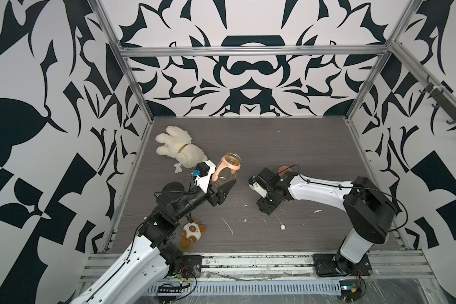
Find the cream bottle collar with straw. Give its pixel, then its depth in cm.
(282, 226), 83.5 cm
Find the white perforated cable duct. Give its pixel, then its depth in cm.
(293, 287), 71.9 cm
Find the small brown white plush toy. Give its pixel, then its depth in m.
(192, 232), 0.805 m
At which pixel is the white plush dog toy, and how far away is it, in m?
(178, 145), 0.980 m
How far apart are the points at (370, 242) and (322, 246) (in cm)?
35.9
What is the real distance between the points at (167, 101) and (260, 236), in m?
0.847
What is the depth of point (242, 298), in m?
0.699
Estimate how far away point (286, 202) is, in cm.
91.6
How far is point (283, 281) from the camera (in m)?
0.733
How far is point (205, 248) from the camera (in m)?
0.805
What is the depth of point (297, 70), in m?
1.048
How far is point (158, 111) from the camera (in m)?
1.238
